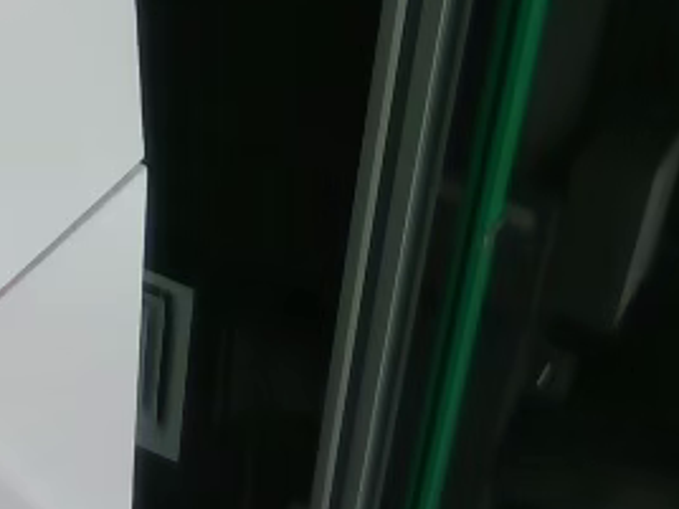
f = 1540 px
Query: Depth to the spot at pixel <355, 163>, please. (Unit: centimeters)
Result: 229.4 centimeters, roughly.
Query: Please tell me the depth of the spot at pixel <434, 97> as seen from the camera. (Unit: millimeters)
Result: I'd say 2162 millimeters.
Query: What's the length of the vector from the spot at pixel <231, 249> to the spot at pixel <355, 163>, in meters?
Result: It comes to 0.316 meters.
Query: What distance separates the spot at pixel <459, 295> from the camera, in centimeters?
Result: Its depth is about 242.6 centimeters.
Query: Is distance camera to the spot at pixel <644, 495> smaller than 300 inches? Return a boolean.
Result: true
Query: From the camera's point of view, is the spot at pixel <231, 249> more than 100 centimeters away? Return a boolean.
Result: true
